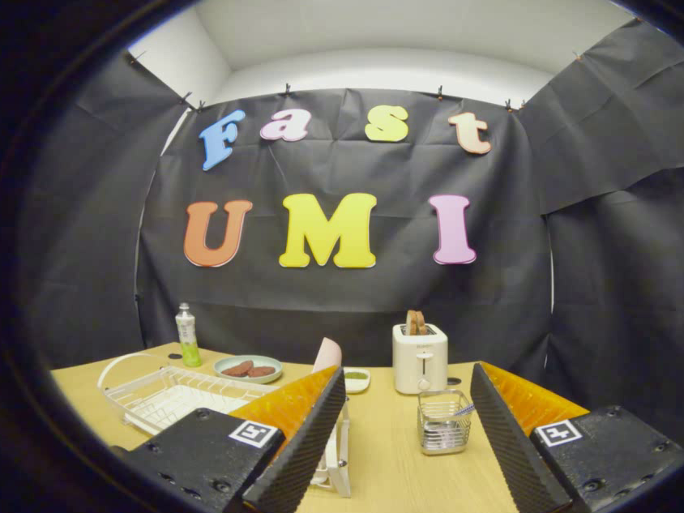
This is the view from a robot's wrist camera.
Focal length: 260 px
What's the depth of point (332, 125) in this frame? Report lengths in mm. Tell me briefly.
Its depth is about 1078 millimetres.
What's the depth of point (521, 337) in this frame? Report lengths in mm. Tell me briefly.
Its depth is about 783 millimetres.
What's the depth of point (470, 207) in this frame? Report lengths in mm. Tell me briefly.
Its depth is about 931 millimetres.
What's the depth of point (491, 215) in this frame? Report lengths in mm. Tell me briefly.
Its depth is about 923 millimetres.
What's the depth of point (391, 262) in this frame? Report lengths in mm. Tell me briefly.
Its depth is about 923 millimetres.
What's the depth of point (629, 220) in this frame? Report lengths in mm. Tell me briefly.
Its depth is about 407 millimetres.
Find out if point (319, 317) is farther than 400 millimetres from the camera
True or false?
true
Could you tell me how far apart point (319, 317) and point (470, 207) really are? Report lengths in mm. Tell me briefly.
It comes to 750 millimetres.
